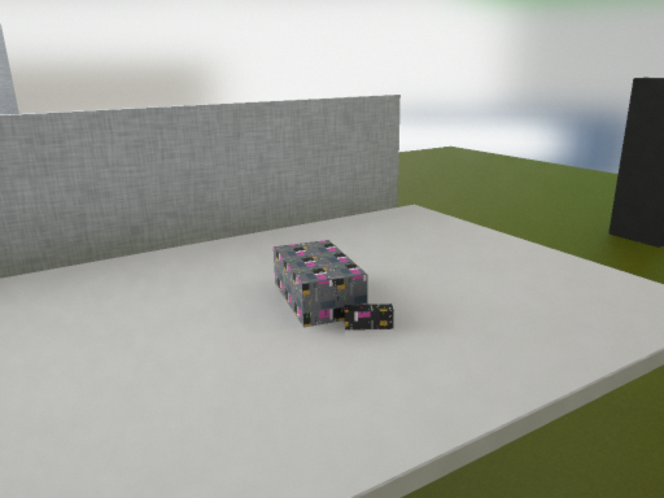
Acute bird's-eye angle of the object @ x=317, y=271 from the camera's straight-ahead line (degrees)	19 deg
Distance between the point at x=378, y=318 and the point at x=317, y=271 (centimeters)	12.1 cm
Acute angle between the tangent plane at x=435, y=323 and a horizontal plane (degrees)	0 deg
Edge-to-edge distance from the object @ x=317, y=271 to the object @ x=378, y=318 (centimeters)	0.8 cm
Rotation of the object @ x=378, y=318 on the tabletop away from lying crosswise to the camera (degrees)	1 deg
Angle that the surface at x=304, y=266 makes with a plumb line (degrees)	90 deg
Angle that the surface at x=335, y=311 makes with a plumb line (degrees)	0 deg
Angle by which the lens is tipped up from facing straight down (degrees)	71 deg
